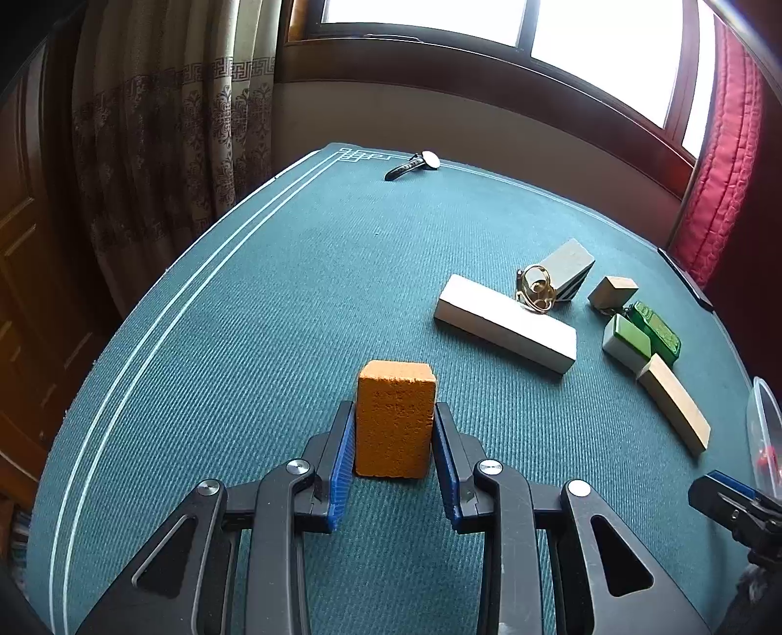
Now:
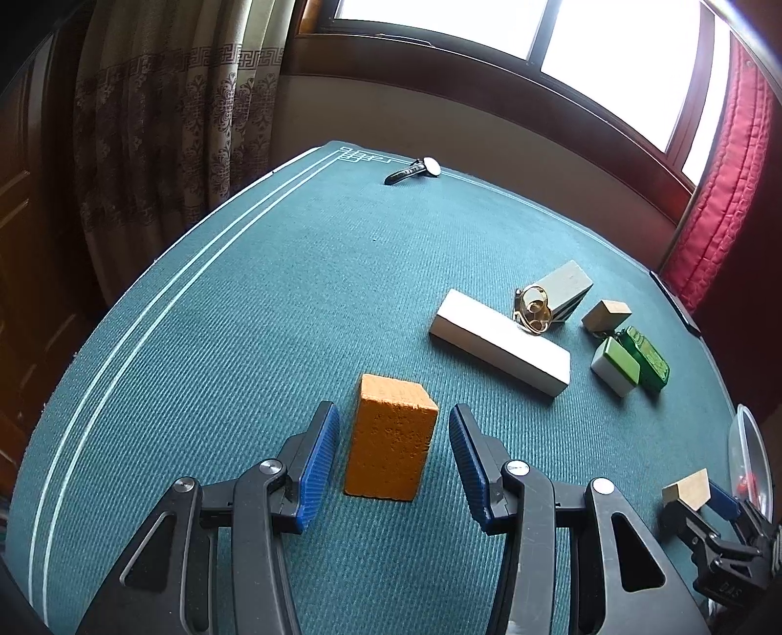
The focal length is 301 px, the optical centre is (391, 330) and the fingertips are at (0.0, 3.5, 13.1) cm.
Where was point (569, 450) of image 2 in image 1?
[580, 425]
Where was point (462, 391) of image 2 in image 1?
[469, 372]
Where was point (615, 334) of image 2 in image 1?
[622, 310]
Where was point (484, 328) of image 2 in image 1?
[487, 309]
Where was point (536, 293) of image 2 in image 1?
[538, 273]
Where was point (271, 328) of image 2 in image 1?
[280, 324]
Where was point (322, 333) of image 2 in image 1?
[329, 325]
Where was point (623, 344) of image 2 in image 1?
[632, 320]
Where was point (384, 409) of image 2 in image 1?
[382, 385]
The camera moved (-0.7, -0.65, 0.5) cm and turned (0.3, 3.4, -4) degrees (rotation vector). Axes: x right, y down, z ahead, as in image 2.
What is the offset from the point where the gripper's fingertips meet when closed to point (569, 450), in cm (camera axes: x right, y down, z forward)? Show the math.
Same point in image 1: (580, 425)
Lens distortion: too large to triangulate
Estimated depth ≈ 13.9 cm
Right of the camera ≈ 10.1 cm
Down from the camera ≈ 6.8 cm
From the fingertips = (right, down, depth) − fingertips = (10.1, 6.8, 13.9) − (0.0, 3.5, 13.1) = (10.1, 3.3, 0.8) cm
Would closing now pinch that exact spot? no
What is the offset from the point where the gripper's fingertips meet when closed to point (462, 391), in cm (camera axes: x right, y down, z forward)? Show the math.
Same point in image 1: (469, 372)
Lens distortion: small
With the camera's turn undone = (469, 372) rotated by (-0.3, -3.4, 4) degrees = (447, 378)
Disparity in x = 447 − 462 = -15 px
Pixels from centre = 447 − 391 = 56 px
Depth = (focal length × move right − pixels from centre × move ahead) / disparity = (301 × (-0.7) − 56 × 0.5) / (-15) = (-210.7 − 28) / (-15) = -238.7 / (-15) = 15.9 cm
Right of the camera ≈ 3.9 cm
Down from the camera ≈ 3.3 cm
From the fingertips = (right, down, depth) − fingertips = (3.9, 3.3, 15.9) − (0.0, 3.5, 13.1) = (3.9, -0.2, 2.8) cm
Would closing now pinch that exact spot? no
